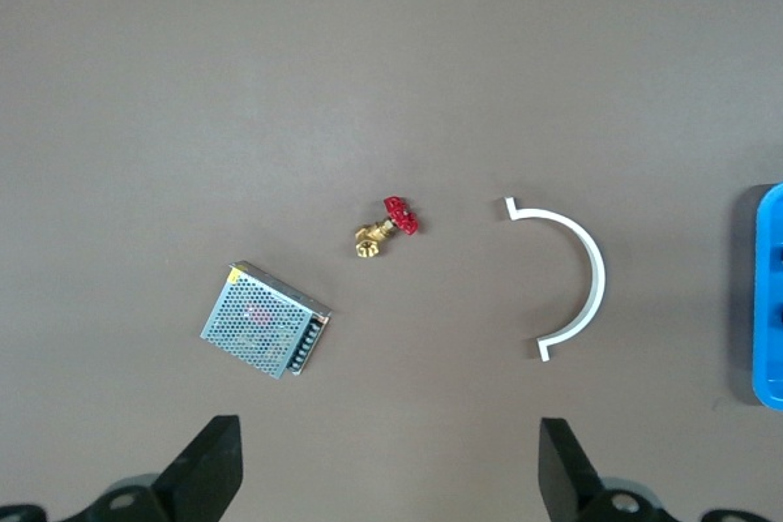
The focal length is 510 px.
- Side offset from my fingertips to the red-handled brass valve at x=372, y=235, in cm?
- left by 4.7 centimetres
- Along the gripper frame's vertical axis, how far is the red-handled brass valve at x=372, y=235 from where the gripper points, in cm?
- up by 4.7 centimetres
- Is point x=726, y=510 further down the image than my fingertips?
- yes
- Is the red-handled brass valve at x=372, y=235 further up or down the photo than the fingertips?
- up
